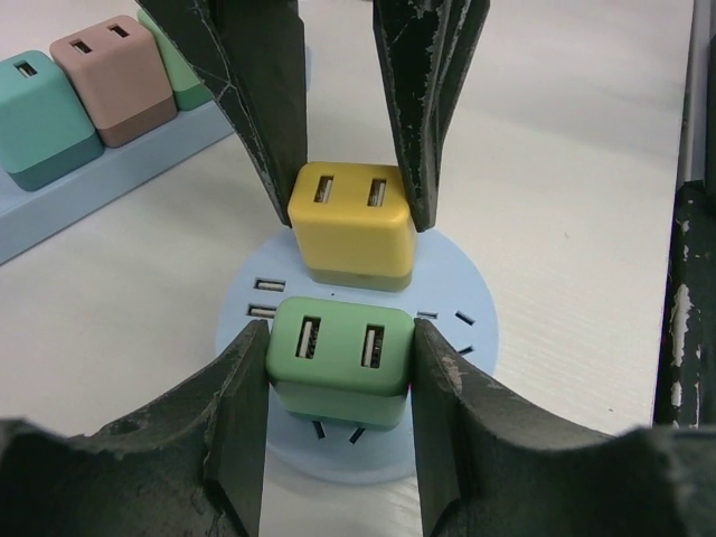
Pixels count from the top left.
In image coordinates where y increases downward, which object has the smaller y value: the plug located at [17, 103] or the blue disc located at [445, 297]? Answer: the plug
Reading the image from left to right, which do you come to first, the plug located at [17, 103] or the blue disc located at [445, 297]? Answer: the plug
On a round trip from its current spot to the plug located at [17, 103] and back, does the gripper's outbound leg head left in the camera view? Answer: yes
